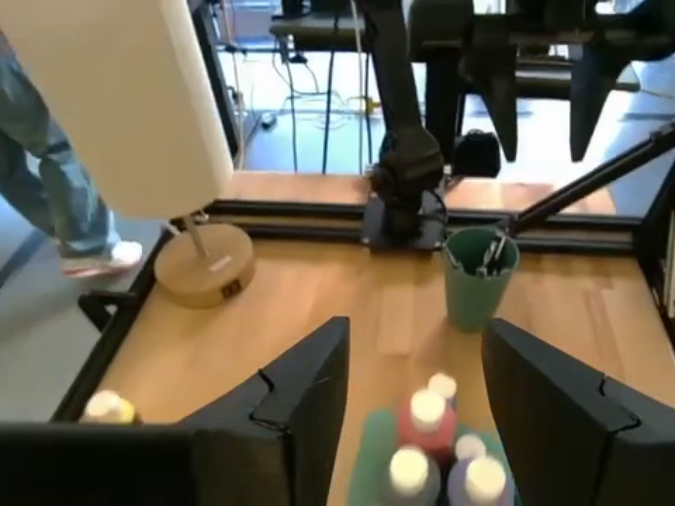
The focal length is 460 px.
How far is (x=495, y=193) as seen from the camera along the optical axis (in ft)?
2.507

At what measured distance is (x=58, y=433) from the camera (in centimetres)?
3.7

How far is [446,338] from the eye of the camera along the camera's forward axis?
0.579m

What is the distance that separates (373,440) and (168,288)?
0.360 m

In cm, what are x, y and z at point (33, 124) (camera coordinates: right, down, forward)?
(-86.4, -36.6, 135.9)

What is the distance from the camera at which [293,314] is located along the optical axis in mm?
630

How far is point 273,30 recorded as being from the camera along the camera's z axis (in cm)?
101.7

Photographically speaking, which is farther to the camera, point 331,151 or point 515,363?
point 331,151

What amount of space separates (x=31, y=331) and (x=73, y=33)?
169.7cm

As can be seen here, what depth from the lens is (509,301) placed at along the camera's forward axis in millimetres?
609

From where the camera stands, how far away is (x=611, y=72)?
0.908 ft

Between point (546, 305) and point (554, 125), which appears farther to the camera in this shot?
point (554, 125)

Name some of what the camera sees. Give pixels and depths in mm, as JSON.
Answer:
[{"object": "green cup", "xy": [481, 274], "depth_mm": 491}]

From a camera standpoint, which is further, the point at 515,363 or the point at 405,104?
the point at 405,104

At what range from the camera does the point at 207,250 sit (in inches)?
26.80

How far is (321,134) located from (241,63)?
37.51 inches

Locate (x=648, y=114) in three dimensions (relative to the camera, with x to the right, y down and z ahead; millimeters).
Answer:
(1732, -772, 2391)

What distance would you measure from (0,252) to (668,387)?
2.419 m
